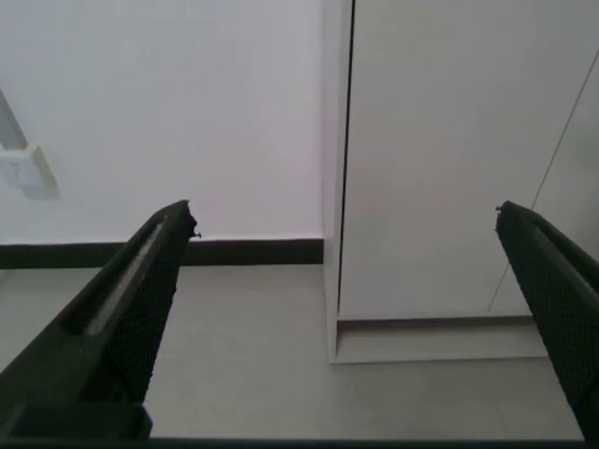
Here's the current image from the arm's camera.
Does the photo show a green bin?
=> No.
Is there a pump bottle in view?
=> No.
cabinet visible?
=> Yes.
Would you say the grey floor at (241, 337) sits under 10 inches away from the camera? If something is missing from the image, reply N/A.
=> No.
